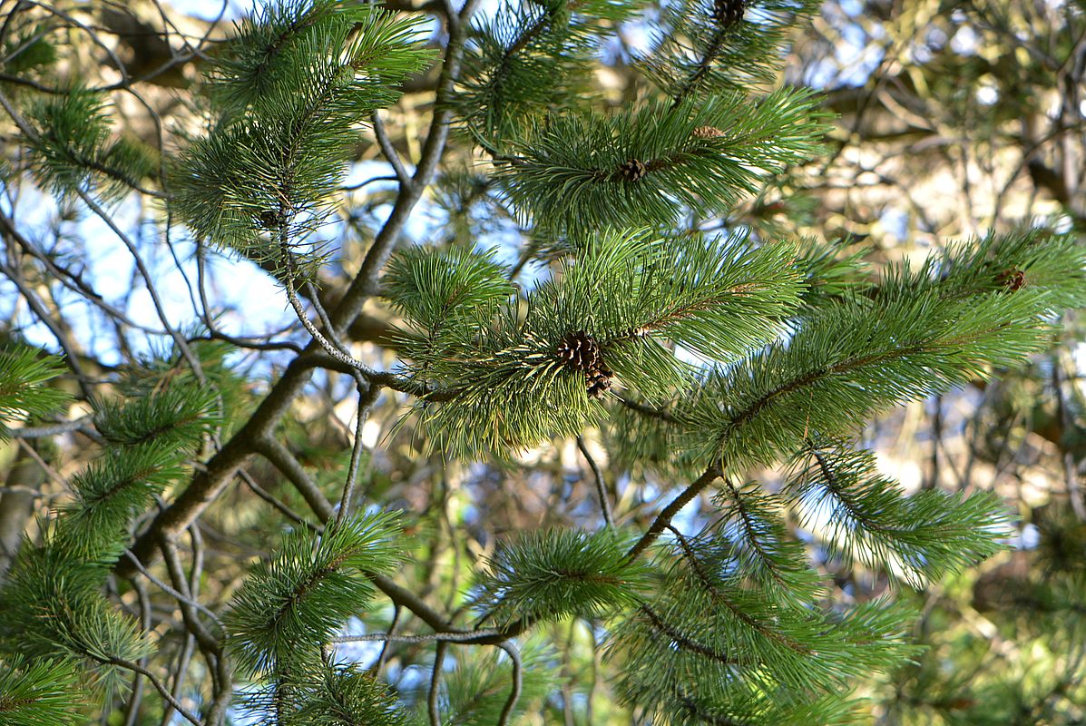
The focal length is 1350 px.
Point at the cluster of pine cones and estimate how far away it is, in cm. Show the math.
Position in the image: (586, 361)
Edge pixels: (568, 335), (606, 391)
Span in the image = √((606 − 568)² + (391 − 335)²) = 68 px
True span ≈ 5.0 cm
Distance = focal length × true span ÷ span in the image = 1350 × 5.0 ÷ 68 = 99.3 cm
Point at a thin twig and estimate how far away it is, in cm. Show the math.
Position in the image: (418, 638)
Edge pixels: (331, 640), (499, 633)
Span in the image = √((499 − 331)² + (640 − 633)²) = 168 px
True span ≈ 15.5 cm
Distance = focal length × true span ÷ span in the image = 1350 × 15.5 ÷ 168 = 124.6 cm
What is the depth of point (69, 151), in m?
1.455
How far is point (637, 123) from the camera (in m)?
1.117
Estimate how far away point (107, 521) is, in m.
1.322
